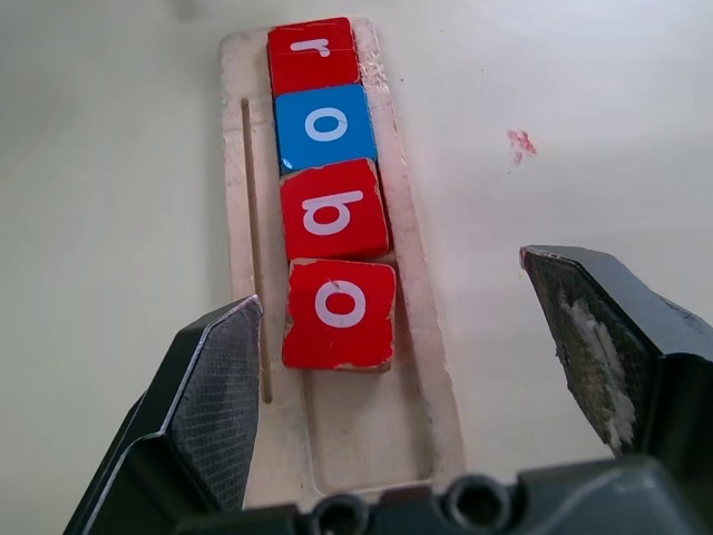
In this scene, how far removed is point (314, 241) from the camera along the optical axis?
5.17 inches

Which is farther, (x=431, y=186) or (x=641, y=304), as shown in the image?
(x=431, y=186)

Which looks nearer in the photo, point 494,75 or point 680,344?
point 680,344

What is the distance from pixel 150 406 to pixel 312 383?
0.065 meters

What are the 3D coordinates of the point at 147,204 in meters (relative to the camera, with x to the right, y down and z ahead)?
(-0.069, -0.021, 0.148)

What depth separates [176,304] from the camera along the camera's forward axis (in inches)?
5.36

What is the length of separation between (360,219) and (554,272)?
6.2 centimetres

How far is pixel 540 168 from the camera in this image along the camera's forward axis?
6.13 inches

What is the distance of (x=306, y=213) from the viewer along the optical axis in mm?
135

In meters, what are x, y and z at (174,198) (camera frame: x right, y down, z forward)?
(-0.060, -0.023, 0.149)

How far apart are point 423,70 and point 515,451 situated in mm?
138

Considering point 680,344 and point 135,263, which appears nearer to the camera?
point 680,344

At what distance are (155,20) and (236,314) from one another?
0.495ft

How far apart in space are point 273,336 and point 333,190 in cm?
4.8

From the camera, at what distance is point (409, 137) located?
16.0 cm

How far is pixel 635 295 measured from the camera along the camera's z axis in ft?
0.227

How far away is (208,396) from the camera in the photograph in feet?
0.239

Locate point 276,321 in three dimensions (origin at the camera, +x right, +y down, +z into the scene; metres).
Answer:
(-0.022, 0.016, 0.130)

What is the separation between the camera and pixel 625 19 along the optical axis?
18.0 cm

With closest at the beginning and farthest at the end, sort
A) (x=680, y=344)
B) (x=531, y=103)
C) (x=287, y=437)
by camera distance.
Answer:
(x=680, y=344) → (x=287, y=437) → (x=531, y=103)

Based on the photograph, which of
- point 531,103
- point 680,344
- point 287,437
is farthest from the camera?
point 531,103

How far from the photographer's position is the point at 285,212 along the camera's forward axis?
13.5 cm

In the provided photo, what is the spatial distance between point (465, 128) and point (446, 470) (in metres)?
0.116
